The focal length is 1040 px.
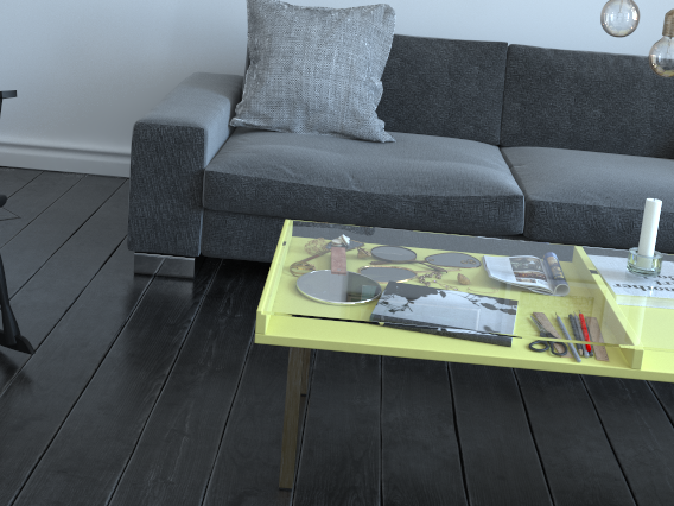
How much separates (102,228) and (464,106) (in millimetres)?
1347

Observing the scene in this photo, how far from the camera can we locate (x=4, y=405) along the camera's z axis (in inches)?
92.7

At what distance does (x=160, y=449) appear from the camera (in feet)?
7.32

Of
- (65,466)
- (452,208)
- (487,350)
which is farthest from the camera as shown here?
(452,208)

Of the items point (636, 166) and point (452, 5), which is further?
point (452, 5)

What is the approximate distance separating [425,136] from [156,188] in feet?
3.47

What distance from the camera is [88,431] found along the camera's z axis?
228 centimetres

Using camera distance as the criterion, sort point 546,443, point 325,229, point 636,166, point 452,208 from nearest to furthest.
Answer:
point 546,443
point 452,208
point 636,166
point 325,229

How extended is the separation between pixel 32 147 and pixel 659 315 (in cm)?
817

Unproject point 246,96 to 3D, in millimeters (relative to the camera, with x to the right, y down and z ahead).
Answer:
(-309, -531, 3521)

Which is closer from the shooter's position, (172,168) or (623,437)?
(623,437)

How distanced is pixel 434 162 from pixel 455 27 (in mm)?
985

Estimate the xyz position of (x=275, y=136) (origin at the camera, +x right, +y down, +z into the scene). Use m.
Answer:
(-0.20, -0.39, 3.44)

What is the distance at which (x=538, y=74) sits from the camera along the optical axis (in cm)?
371

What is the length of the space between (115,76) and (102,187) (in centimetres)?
45

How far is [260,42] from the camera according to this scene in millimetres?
3522

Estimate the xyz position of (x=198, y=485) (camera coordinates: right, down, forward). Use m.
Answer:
(-0.27, 0.45, 2.12)

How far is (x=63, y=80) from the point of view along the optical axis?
4186 millimetres

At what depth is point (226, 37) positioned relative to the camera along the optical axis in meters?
4.11

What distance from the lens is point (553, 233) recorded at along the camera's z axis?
3.07 metres

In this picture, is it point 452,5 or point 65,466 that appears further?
point 452,5

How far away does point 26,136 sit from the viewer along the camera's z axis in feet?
14.0

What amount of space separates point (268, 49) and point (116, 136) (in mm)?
1037
